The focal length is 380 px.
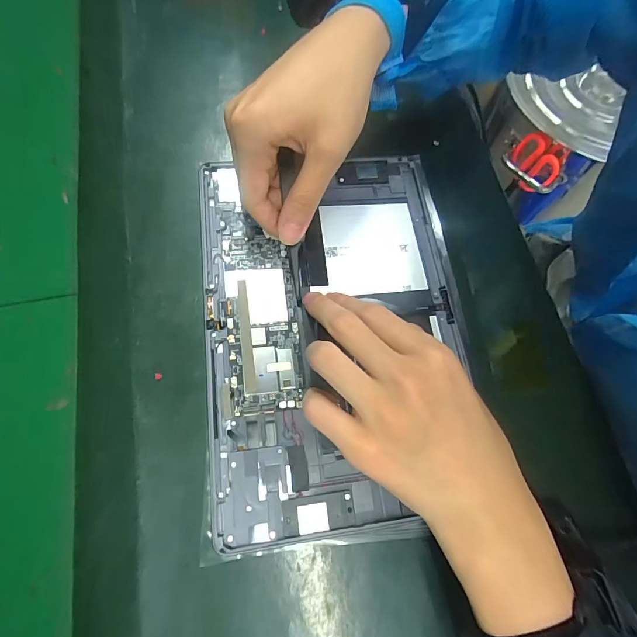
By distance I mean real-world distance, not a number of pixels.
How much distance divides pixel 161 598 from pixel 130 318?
0.190m

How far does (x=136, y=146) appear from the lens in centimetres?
35.6

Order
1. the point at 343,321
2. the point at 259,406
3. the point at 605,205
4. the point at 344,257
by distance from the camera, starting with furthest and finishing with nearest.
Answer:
the point at 605,205 → the point at 344,257 → the point at 259,406 → the point at 343,321

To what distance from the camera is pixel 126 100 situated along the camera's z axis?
0.368 meters

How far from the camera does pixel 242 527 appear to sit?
0.657 ft

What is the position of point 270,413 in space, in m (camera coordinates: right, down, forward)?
(-0.029, 0.057, 0.226)

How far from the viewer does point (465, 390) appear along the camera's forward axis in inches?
7.30

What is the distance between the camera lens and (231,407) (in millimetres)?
223

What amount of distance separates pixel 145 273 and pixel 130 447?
0.136 m

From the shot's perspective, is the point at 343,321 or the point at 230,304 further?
the point at 230,304

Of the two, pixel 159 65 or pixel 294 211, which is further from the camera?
pixel 159 65

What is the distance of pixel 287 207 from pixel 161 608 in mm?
259

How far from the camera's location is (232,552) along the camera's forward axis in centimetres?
19.4

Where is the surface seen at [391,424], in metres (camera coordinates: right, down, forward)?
(0.035, 0.050, 0.177)

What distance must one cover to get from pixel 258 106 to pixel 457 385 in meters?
0.182

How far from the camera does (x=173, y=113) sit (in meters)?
0.372

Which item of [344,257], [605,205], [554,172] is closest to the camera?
[344,257]

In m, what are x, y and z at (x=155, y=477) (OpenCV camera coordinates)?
(-0.112, 0.109, 0.259)

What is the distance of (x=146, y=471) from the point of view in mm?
259

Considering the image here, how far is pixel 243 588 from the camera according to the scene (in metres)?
0.238

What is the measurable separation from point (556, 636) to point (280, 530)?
0.137m

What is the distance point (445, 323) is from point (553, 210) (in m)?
0.846

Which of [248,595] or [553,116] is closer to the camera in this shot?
[248,595]
